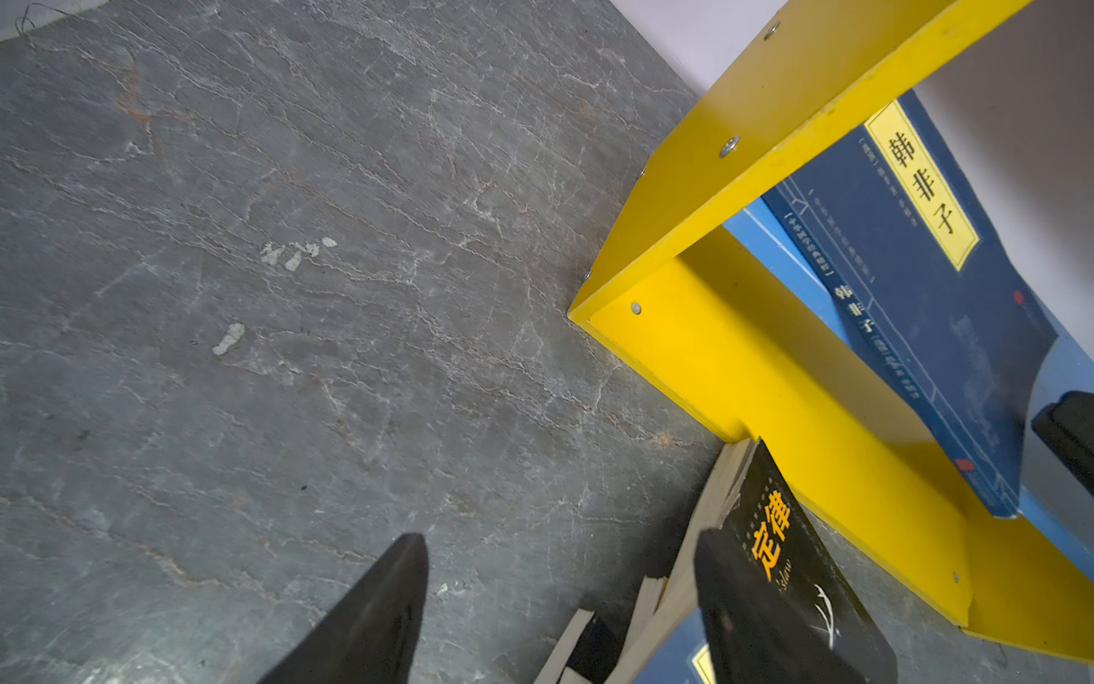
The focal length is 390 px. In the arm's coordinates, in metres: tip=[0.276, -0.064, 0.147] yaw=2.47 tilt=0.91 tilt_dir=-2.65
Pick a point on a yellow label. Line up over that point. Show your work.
Yellow label: at (890, 129)
Going straight down, the gripper lands at: (434, 520)
Offset right in the picture ≈ 0.181 m
Offset up in the picture ≈ 0.179 m
Picture right, in the arm's axes = (cos(yaw), sin(yaw)) = (cos(2.47), sin(2.47)) = (-0.783, 0.622)
Picture up, in the arm's axes = (-sin(yaw), cos(yaw)) = (-0.622, -0.783)
Move = offset right × picture right + offset up × picture up = 0.181 × (-0.783, 0.622) + 0.179 × (-0.622, -0.783) = (-0.253, -0.028) m
New position = tip + move = (0.276, -0.064) + (-0.253, -0.028) = (0.023, -0.092) m
Length of the move = √((-0.253)² + (-0.028)²) = 0.255 m
Lined up before moving (within 0.02 m)? 0.255 ≥ 0.02, so no
